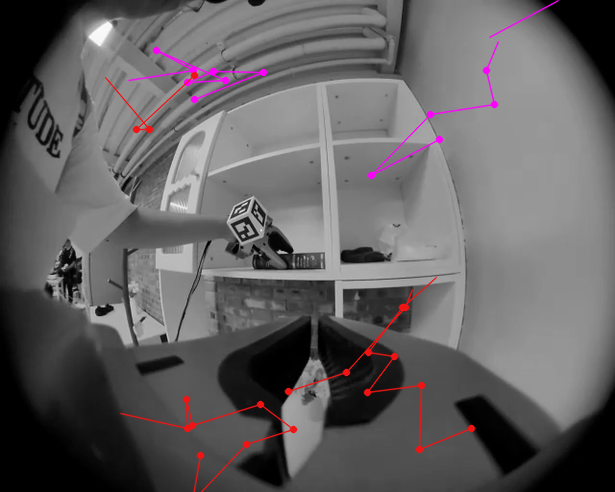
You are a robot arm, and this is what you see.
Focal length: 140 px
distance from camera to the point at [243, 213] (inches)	11.8
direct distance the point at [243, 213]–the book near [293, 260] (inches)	7.0
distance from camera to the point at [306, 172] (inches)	17.3
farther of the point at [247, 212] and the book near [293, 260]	book near [293, 260]
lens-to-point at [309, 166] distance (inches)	16.0
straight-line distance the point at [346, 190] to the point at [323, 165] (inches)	9.8
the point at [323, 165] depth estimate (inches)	12.5
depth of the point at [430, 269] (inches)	10.0
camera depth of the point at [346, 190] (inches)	21.3
